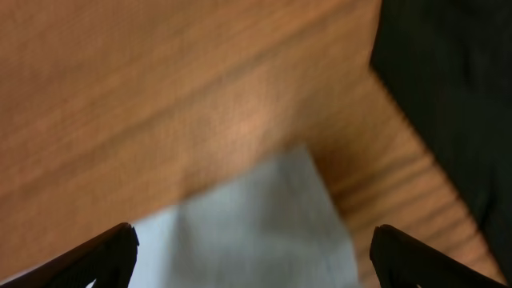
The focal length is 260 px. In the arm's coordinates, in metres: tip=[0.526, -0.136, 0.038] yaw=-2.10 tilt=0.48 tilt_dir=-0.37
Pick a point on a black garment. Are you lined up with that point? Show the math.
Black garment: at (442, 56)
Spot straight below the gripper: (260, 213)
Gap right in the picture: about 0.091 m
Gap up in the picture: about 0.081 m
Picture right, in the arm's axes = (cos(yaw), sin(yaw)) = (cos(-2.10), sin(-2.10)) = (-0.505, -0.863)
Picture up, in the arm's axes = (-sin(yaw), cos(yaw)) = (0.863, -0.505)
Move = gap right * picture right + gap up * picture up = 0.091 * (-0.505, -0.863) + 0.081 * (0.863, -0.505) = (0.024, -0.119) m
New position = tip + move = (0.526, -0.136) + (0.024, -0.119) = (0.550, -0.255) m
Length of the move = sqrt(0.024^2 + (-0.119)^2) = 0.121 m
Lined up (within 0.02 m)? 0.121 >= 0.02, so no
